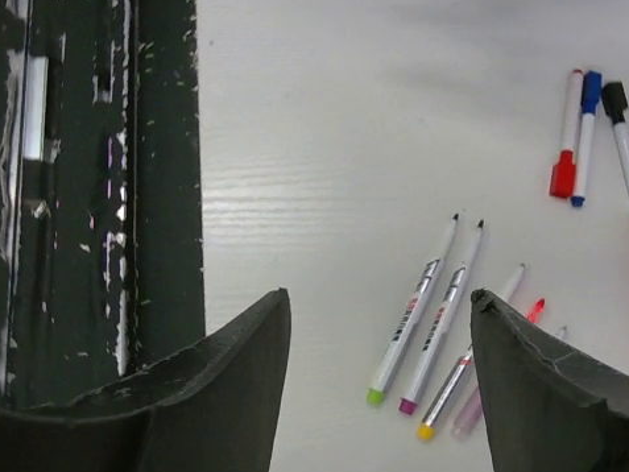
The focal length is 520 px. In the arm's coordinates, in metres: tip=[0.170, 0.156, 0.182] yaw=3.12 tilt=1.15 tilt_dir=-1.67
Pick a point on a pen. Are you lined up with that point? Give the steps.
Pen: at (458, 284)
Spot straight below the gripper: (332, 339)
Offset right in the picture ≈ 0.079 m
Offset up in the picture ≈ 0.036 m
Picture right, in the arm's axes = (cos(yaw), sin(yaw)) = (cos(3.12), sin(3.12)) = (-1.000, 0.022)
Picture up, in the arm's axes = (-sin(yaw), cos(yaw)) = (-0.022, -1.000)
Move = offset right × picture right + offset up × picture up = 0.079 × (-1.000, 0.022) + 0.036 × (-0.022, -1.000) = (-0.080, -0.034) m
Target = tip + move = (0.170, 0.156) + (-0.080, -0.034) = (0.090, 0.122) m
Length of the move = √((-0.080)² + (-0.034)²) = 0.087 m
Lined up (within 0.02 m)? 0.087 ≥ 0.02, so no
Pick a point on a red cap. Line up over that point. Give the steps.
Red cap: at (563, 173)
Spot straight below the gripper: (332, 339)
Offset right in the picture ≈ 0.159 m
Offset up in the picture ≈ 0.116 m
Picture right, in the arm's axes = (cos(yaw), sin(yaw)) = (cos(3.12), sin(3.12)) = (-1.000, 0.022)
Picture up, in the arm's axes = (-sin(yaw), cos(yaw)) = (-0.022, -1.000)
Move = offset right × picture right + offset up × picture up = 0.159 × (-1.000, 0.022) + 0.116 × (-0.022, -1.000) = (-0.162, -0.113) m
Target = tip + move = (0.170, 0.156) + (-0.162, -0.113) = (0.008, 0.043) m
Length of the move = √((-0.162)² + (-0.113)²) = 0.198 m
Lined up before moving (within 0.02 m)? 0.198 ≥ 0.02, so no
